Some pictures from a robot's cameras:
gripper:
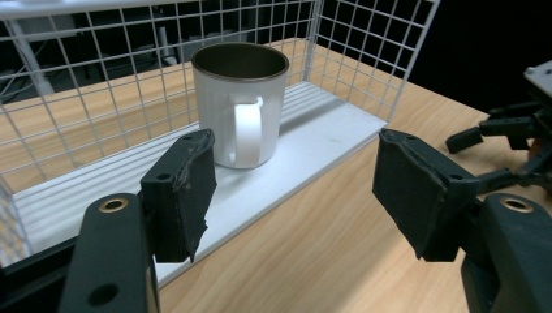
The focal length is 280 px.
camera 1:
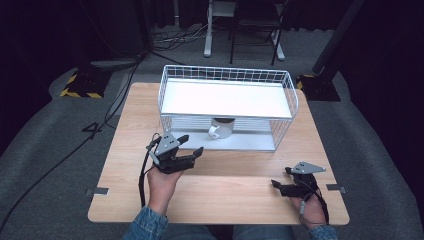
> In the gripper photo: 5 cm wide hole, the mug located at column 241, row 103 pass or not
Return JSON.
{"answer": false}
